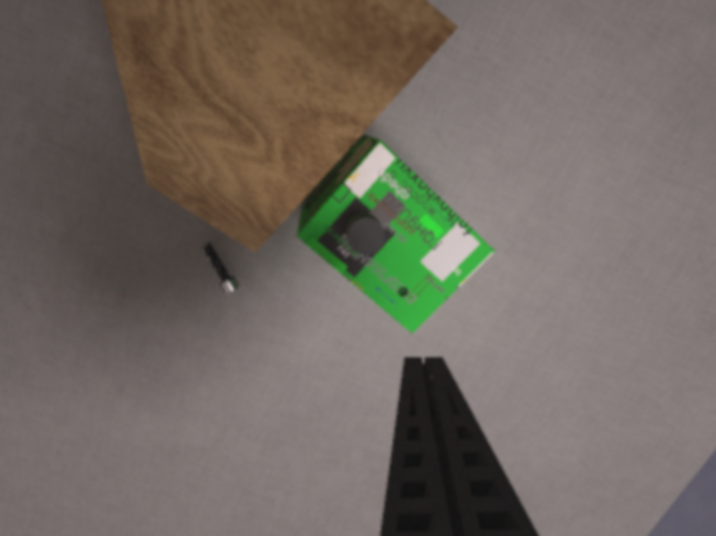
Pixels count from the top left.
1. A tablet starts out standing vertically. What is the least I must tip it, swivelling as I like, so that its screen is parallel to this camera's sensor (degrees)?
73 deg
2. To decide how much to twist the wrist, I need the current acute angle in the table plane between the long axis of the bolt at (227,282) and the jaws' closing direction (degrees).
66 deg
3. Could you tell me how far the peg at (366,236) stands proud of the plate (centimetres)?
1.1 cm
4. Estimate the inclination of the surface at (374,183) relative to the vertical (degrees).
90 deg
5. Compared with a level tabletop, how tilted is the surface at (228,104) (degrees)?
62 deg
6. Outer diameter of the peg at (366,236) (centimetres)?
1.4 cm
